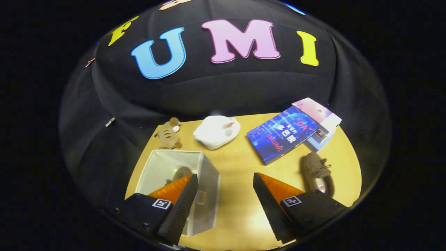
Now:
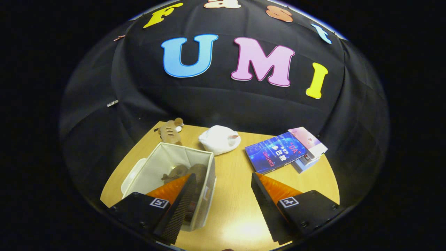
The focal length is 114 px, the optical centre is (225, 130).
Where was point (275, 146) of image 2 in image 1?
[280, 126]
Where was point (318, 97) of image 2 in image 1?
[316, 64]
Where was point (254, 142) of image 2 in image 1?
[256, 124]
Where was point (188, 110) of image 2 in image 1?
[183, 107]
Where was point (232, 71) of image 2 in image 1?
[212, 56]
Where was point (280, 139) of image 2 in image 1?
[284, 116]
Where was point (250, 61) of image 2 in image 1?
[227, 41]
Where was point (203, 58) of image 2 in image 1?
[176, 52]
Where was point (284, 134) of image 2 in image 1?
[288, 110]
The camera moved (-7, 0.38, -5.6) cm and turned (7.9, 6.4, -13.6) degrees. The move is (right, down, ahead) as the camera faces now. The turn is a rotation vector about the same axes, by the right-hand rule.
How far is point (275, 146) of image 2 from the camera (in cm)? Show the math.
Same point in image 1: (280, 126)
Lens distortion: too large to triangulate
Depth by eye: about 50.5 cm
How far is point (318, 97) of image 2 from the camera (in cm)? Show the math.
Same point in image 1: (316, 64)
Lens distortion: too large to triangulate
Depth by eye: about 60.2 cm
